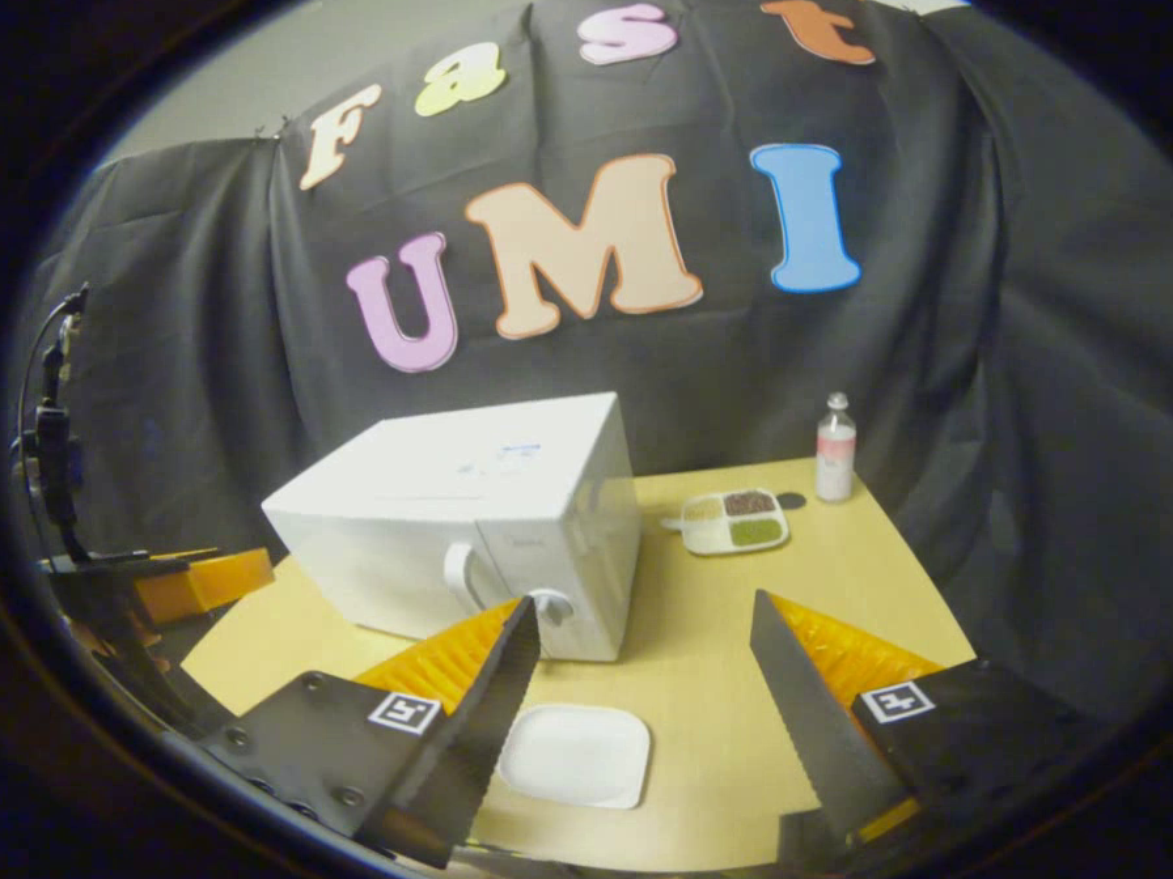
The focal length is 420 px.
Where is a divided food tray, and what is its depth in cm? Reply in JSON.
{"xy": [732, 522], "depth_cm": 60.9}
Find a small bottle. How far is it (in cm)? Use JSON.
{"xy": [835, 446], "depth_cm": 56.7}
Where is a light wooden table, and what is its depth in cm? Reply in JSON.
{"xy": [715, 682], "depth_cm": 35.8}
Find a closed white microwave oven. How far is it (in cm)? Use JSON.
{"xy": [479, 539], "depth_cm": 32.7}
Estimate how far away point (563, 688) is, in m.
0.377
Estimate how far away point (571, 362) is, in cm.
70.9
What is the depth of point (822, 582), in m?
0.461
